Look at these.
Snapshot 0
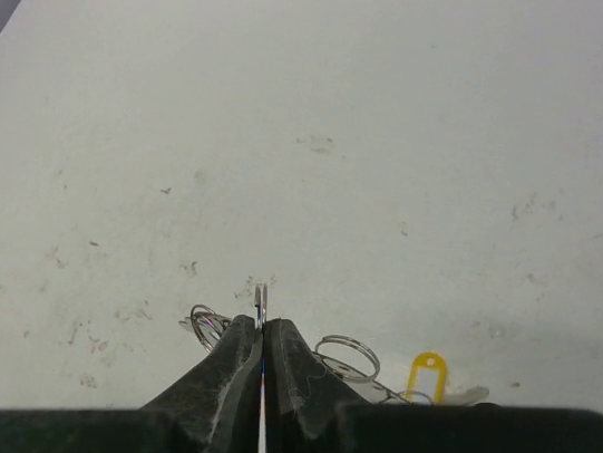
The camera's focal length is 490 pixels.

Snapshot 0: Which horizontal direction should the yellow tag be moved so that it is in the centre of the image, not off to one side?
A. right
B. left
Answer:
B. left
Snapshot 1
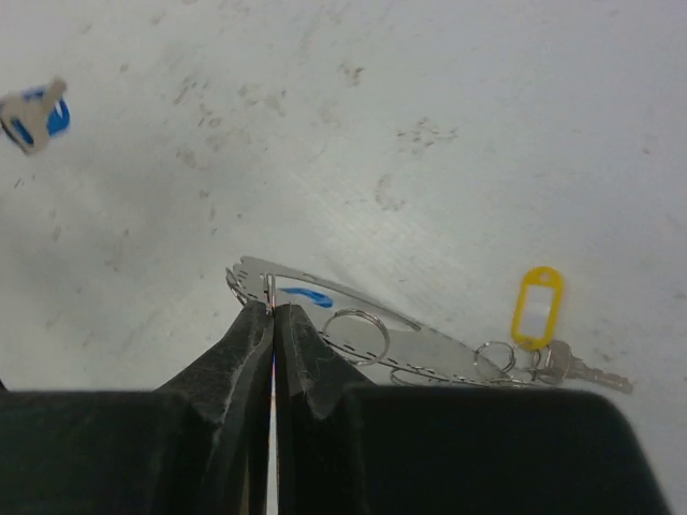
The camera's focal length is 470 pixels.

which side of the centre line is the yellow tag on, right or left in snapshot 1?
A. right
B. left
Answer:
A. right
